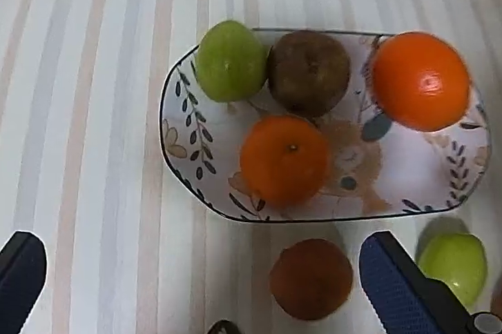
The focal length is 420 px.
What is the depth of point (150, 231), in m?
0.299
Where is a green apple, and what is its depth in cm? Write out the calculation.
Position in the image: (230, 63)
Endpoints: (230, 20), (230, 101)
Apparent size = 101 - 20 = 81 px
Physical size: about 5.8 cm
Depth = focal length * physical size / apparent size = 420 * 5.8 / 81 = 30.1 cm
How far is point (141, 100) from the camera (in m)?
0.342
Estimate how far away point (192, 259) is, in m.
0.291
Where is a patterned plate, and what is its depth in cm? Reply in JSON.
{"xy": [391, 169], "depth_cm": 30.9}
